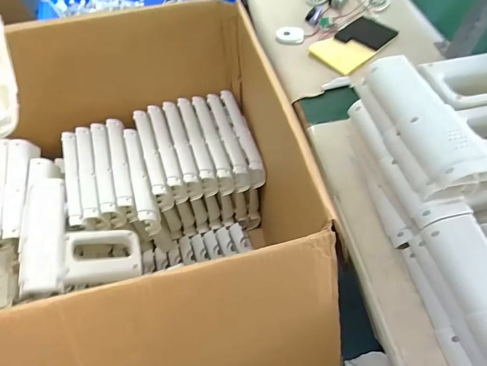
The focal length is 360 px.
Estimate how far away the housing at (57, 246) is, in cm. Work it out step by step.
Endpoints: (20, 239), (139, 239)
True size ~ 20.7 cm
Apparent size = 139 - 20 = 119 px
Distance from the camera = focal length * true size / apparent size = 360 * 20.7 / 119 = 62.6 cm
